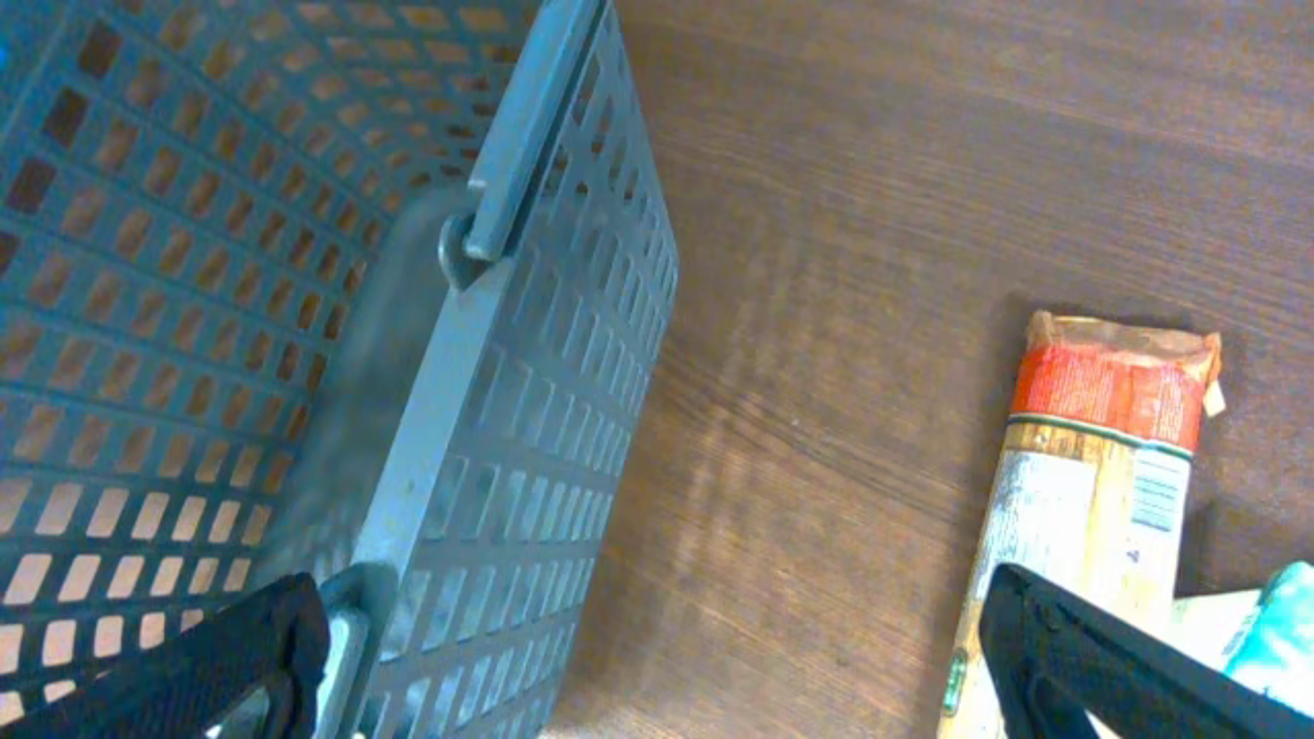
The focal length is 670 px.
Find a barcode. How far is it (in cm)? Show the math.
Position in the image: (1161, 473)
Edges: (1148, 525), (1164, 455)
Span in the image = √((1164 - 1148)² + (525 - 455)²) = 72 px
Actual span ≈ 3.6 cm
Depth = focal length × actual span / span in the image = 670 × 3.6 / 72 = 33.5 cm
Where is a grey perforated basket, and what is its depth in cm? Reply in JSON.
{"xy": [339, 245], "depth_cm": 44.4}
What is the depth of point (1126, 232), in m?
0.396
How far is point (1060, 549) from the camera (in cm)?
32.7
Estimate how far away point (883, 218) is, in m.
0.439
